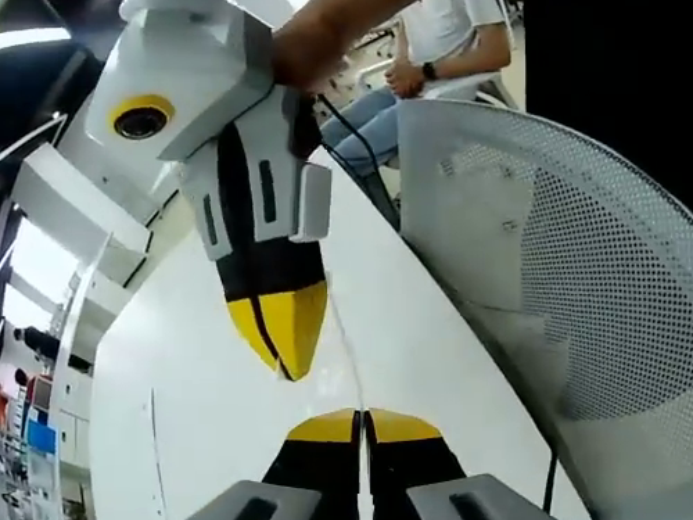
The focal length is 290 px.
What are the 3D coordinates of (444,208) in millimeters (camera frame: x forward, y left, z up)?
(295, -102, 55)

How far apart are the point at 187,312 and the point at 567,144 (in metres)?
0.664

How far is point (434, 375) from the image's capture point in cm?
25.8

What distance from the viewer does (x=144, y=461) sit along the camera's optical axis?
0.394m

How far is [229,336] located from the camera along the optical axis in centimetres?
44.4

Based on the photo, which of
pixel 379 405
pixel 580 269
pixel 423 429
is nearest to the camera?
pixel 423 429

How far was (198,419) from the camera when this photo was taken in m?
0.380

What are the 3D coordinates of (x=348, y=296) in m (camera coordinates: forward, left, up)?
(0.364, -0.002, -0.045)

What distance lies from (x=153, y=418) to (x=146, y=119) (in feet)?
2.017

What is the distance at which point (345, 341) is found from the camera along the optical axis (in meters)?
0.330

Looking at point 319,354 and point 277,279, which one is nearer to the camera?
point 277,279

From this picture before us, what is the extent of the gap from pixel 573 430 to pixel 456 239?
0.229 metres

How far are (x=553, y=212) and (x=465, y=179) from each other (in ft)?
0.309

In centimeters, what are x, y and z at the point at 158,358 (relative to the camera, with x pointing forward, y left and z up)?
(53.8, 42.7, -21.6)

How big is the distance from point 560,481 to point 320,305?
248 mm

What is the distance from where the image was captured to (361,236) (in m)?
0.409

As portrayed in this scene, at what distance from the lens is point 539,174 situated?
0.175m

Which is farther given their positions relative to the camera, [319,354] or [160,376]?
[160,376]

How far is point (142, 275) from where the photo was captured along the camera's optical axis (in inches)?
129.94

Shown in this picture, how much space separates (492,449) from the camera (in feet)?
0.624

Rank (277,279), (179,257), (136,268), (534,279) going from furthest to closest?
(136,268), (179,257), (534,279), (277,279)

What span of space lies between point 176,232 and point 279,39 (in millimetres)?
3859

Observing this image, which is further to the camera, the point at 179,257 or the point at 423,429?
the point at 179,257
